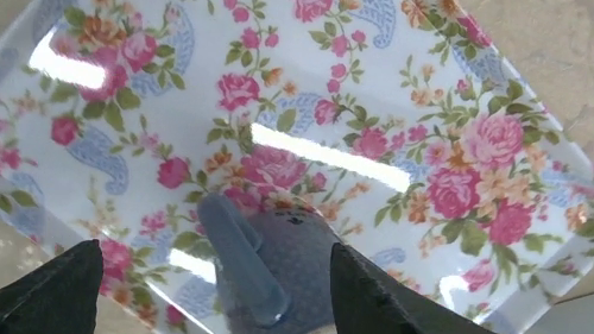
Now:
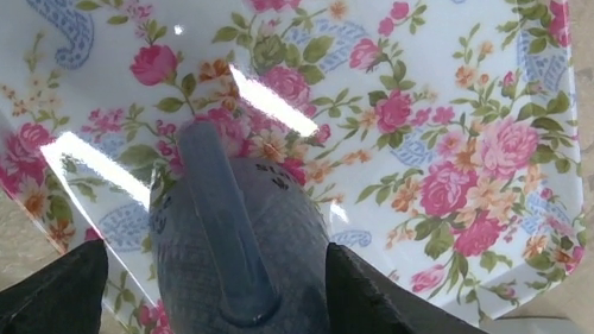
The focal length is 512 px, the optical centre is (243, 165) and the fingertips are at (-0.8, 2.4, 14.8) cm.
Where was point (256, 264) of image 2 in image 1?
[265, 280]
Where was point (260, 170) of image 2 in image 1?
[276, 216]
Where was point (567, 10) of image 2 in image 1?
[473, 19]
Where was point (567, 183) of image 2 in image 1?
[565, 151]
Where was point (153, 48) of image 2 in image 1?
[168, 161]
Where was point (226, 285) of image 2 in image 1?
[251, 302]
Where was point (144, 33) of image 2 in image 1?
[158, 154]
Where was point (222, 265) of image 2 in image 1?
[243, 288]
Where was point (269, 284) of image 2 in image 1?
[280, 291]
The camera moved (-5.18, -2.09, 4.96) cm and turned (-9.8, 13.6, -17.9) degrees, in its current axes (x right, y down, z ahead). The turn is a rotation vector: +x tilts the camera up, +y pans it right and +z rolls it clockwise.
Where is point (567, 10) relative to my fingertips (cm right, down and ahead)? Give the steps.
In image 1: (473, 19)
Lens distortion: small
With the camera's turn undone = (473, 19) rotated by (9.8, -13.6, 17.9) degrees = (393, -4)
Disparity in x = 393 - 567 = -174 px
Pixels from centre = 393 - 243 = 150 px
Depth = (focal length * move right - pixels from centre * move ahead) / disparity = (512 * (-5.18) - 150 * 4.96) / (-174) = (-2652.16 - 744) / (-174) = -3396.16 / (-174) = 19.5 cm
Right of the camera ≈ 12.5 cm
Down from the camera ≈ -6.0 cm
From the fingertips = (right, down, depth) - fingertips = (12.5, -6.0, 19.5) - (-0.8, 2.4, 14.8) = (13.3, -8.4, 4.7) cm
Would the fingertips close on that exact spot? no
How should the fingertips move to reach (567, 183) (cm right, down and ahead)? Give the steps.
In image 1: (565, 151)
Lens distortion: small
With the camera's turn undone = (565, 151) rotated by (9.8, -13.6, 17.9) degrees = (420, 142)
Disparity in x = 420 - 567 = -147 px
Pixels from centre = 420 - 243 = 177 px
Depth = (focal length * move right - pixels from centre * move ahead) / disparity = (512 * (-5.18) - 177 * 4.96) / (-147) = (-2652.16 - 877.92) / (-147) = -3530.08 / (-147) = 24.0 cm
Right of the camera ≈ 15.4 cm
Down from the camera ≈ 0.8 cm
From the fingertips = (right, down, depth) - fingertips = (15.4, 0.8, 24.0) - (-0.8, 2.4, 14.8) = (16.2, -1.6, 9.2) cm
Would the fingertips close on that exact spot? no
